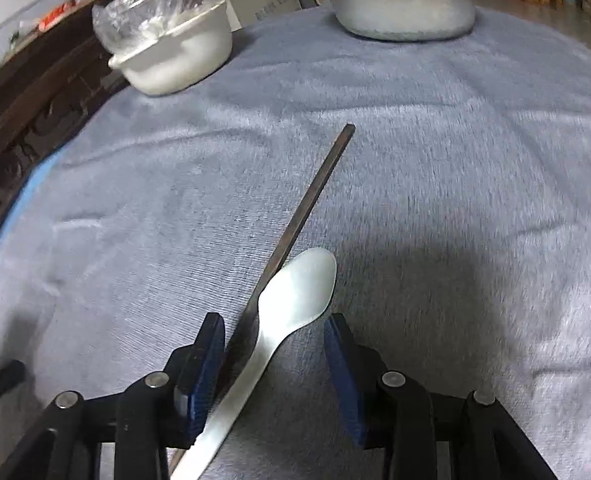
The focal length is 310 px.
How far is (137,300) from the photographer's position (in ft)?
0.551

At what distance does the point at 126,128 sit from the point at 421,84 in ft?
1.118

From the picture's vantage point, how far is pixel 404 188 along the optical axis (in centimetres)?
15.9

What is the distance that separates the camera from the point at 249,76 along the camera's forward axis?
0.307 metres

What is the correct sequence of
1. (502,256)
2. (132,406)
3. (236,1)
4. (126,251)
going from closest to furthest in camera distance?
1. (132,406)
2. (502,256)
3. (126,251)
4. (236,1)

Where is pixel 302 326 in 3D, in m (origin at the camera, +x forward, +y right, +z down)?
(0.131, 0.003, 0.038)

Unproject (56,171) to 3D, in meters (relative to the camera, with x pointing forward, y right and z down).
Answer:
(0.349, -0.348, -0.102)

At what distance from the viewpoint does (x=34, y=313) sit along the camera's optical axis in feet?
0.629

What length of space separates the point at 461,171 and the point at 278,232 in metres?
0.109

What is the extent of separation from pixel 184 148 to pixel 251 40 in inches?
10.54

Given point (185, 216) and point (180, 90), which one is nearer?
point (185, 216)

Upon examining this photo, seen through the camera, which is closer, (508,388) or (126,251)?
(508,388)

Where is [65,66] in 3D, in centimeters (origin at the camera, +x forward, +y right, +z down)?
(37.1, -39.8, -31.0)

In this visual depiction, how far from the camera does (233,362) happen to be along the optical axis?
13.1 cm

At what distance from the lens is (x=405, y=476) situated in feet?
0.151

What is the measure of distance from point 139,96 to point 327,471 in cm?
50.6

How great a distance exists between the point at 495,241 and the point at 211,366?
0.438 feet

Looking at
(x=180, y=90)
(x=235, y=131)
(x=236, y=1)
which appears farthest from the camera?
(x=236, y=1)

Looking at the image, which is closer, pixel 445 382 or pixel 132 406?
pixel 132 406

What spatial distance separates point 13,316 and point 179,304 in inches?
8.45

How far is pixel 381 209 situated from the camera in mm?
156

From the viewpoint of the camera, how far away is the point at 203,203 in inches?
7.86

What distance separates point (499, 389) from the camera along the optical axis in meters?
0.091
